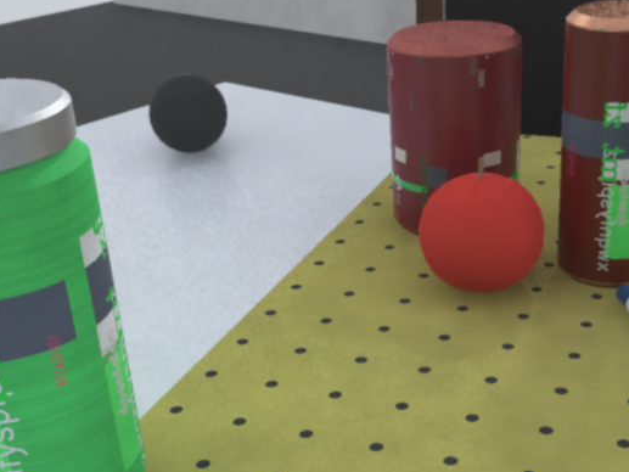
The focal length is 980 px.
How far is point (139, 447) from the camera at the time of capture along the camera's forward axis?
36.2 cm

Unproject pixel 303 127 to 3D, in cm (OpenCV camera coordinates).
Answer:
(-0.8, -8.5, 77.8)

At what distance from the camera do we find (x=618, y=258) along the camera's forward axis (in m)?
0.476

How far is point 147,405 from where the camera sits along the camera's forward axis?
16.60 inches

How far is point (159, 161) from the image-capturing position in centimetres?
72.4

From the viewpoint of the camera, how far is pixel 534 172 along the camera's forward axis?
648mm

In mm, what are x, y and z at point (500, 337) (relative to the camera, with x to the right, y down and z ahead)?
(86, 47, 451)

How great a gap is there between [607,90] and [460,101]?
9.3 centimetres

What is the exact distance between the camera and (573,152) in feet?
1.544

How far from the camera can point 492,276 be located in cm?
46.9

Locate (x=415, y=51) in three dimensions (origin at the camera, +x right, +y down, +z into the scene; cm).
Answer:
(5.3, -9.7, 51.9)

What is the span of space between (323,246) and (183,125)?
191 millimetres

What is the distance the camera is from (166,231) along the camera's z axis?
23.61 inches

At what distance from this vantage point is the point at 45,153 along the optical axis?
301 millimetres
